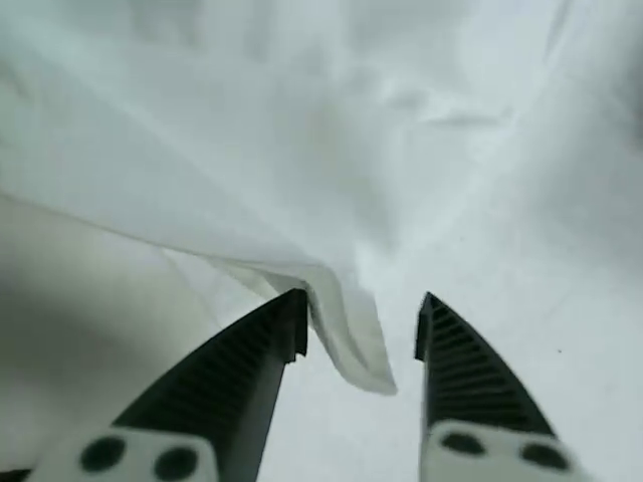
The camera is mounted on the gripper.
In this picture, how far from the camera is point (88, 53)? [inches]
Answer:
about 5.4 in
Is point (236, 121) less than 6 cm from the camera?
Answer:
no
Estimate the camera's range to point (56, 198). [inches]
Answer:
about 5.9 in
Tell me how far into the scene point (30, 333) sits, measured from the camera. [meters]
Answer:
about 0.163 m
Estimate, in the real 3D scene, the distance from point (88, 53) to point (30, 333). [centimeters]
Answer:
about 9.9 cm
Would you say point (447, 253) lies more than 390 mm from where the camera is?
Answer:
no
